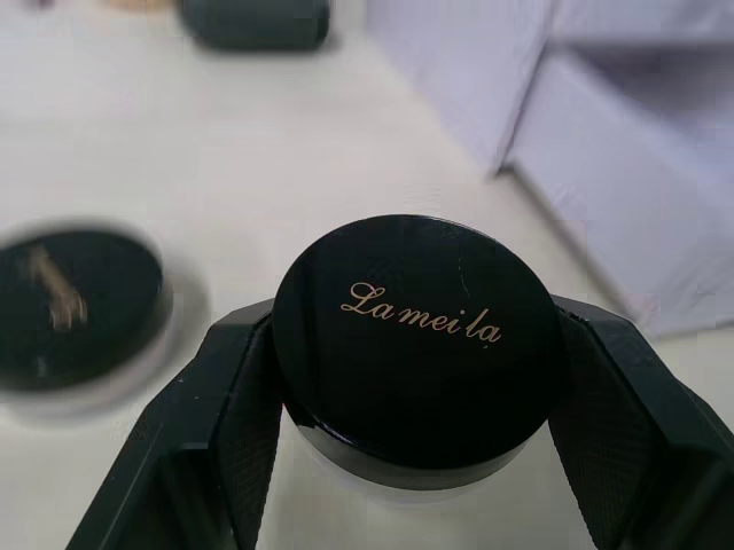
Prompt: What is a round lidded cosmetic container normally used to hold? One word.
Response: Makeup

Prompt: How far does the camera sit from pixel x=96, y=297? Answer in m. Digits only.
Response: 0.12

Prompt: Which object, the black compact at x=419, y=345 or pixel x=32, y=346, has more distance to the camera?
Response: pixel x=32, y=346

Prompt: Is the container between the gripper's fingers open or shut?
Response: It is shut, with its lid on.

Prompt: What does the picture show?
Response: A dark gripper is around a round container with a glossy black lid reading "Lameila" on a white surface, with another black-lidded container to the left and a pale box-like object to the right.

